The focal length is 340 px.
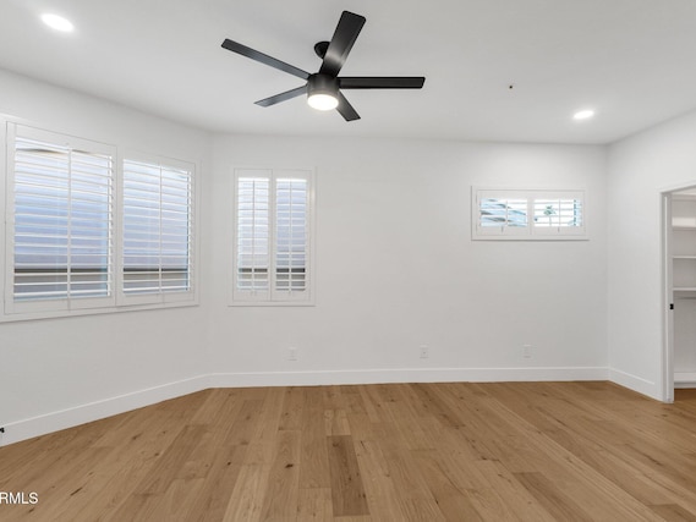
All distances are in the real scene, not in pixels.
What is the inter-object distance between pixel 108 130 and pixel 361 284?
2944 millimetres

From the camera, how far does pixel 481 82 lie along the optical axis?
2767 mm

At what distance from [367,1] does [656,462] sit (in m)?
3.57

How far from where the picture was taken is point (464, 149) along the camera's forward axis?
164 inches

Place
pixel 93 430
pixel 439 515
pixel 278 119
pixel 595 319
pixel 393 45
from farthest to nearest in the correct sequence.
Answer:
pixel 595 319, pixel 278 119, pixel 93 430, pixel 393 45, pixel 439 515

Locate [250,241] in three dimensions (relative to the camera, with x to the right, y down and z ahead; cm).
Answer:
(-113, -23, 389)

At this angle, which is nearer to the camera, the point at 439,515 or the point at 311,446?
the point at 439,515

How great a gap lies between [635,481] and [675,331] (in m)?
2.84

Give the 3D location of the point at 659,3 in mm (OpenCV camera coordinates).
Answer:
(1730, -1435, 1936)

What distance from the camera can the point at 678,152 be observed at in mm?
3421

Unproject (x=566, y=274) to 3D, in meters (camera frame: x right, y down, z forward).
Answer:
(2.65, 0.16, 4.21)

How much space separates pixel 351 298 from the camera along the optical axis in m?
4.00

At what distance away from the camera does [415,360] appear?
4.06m

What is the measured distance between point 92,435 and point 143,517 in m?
1.30

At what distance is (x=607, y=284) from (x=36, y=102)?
241 inches

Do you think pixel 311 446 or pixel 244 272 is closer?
pixel 311 446

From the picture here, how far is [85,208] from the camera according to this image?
2.96m

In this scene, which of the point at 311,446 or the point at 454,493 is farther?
the point at 311,446

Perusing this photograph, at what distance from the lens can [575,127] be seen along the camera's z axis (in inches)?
146

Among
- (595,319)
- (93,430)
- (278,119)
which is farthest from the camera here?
(595,319)

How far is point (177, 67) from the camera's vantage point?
101 inches

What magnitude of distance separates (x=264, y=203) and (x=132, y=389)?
2.30 metres

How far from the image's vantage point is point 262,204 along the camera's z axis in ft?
12.8
